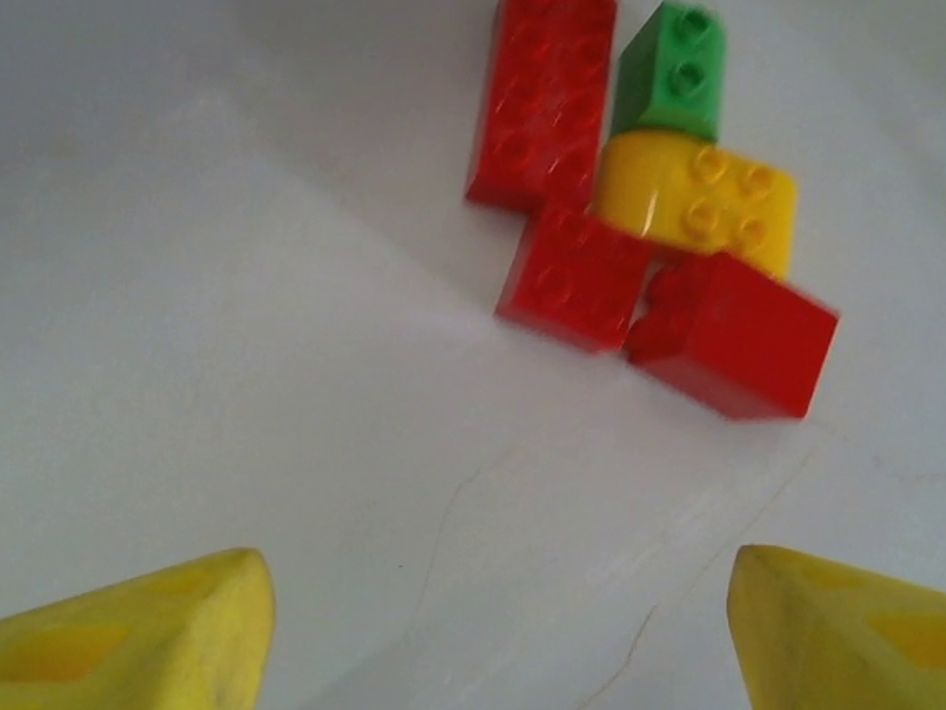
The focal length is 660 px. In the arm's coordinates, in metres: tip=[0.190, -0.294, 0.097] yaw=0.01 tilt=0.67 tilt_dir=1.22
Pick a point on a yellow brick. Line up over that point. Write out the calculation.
Yellow brick: pixel (675, 190)
Spot straight below the gripper: (419, 524)
Error right in the image ≈ 0.067 m
Error up in the image ≈ 0.087 m
Image right, in the arm's axes = (cos(yaw), sin(yaw)) = (cos(0.01), sin(0.01)) = (1.000, 0.010)
Image up, in the arm's axes = (-sin(yaw), cos(yaw)) = (-0.010, 1.000)
Move = error right × image right + error up × image up = 0.067 × (1.000, 0.010) + 0.087 × (-0.010, 1.000) = (0.066, 0.088) m
Goal = tip + move = (0.190, -0.294) + (0.066, 0.088) = (0.256, -0.206) m
Length of the move = √(0.066² + 0.088²) = 0.110 m
Already lined up (within 0.02 m)? 0.110 ≥ 0.02, so no
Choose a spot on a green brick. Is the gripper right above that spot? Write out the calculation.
Green brick: pixel (672, 65)
Spot straight below the gripper: (419, 524)
Error right in the image ≈ 0.062 m
Error up in the image ≈ 0.117 m
Image right, in the arm's axes = (cos(yaw), sin(yaw)) = (cos(0.01), sin(0.01)) = (1.000, 0.010)
Image up, in the arm's axes = (-sin(yaw), cos(yaw)) = (-0.010, 1.000)
Move = error right × image right + error up × image up = 0.062 × (1.000, 0.010) + 0.117 × (-0.010, 1.000) = (0.061, 0.118) m
Goal = tip + move = (0.190, -0.294) + (0.061, 0.118) = (0.251, -0.176) m
Length of the move = √(0.061² + 0.118²) = 0.133 m
Lined up (within 0.02 m)? 0.133 ≥ 0.02, so no
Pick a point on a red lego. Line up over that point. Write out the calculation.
Red lego: pixel (549, 69)
Spot straight below the gripper: (419, 524)
Error right in the image ≈ 0.031 m
Error up in the image ≈ 0.117 m
Image right, in the arm's axes = (cos(yaw), sin(yaw)) = (cos(0.01), sin(0.01)) = (1.000, 0.010)
Image up, in the arm's axes = (-sin(yaw), cos(yaw)) = (-0.010, 1.000)
Move = error right × image right + error up × image up = 0.031 × (1.000, 0.010) + 0.117 × (-0.010, 1.000) = (0.030, 0.117) m
Goal = tip + move = (0.190, -0.294) + (0.030, 0.117) = (0.220, -0.177) m
Length of the move = √(0.030² + 0.117²) = 0.121 m
Already lined up (within 0.02 m)? 0.121 ≥ 0.02, so no
